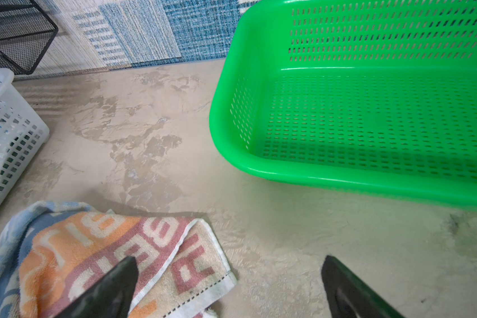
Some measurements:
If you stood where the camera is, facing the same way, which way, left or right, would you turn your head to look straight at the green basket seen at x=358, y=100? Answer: right
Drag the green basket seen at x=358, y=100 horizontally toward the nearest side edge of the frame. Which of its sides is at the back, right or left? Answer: left
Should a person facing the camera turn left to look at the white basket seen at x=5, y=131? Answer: no
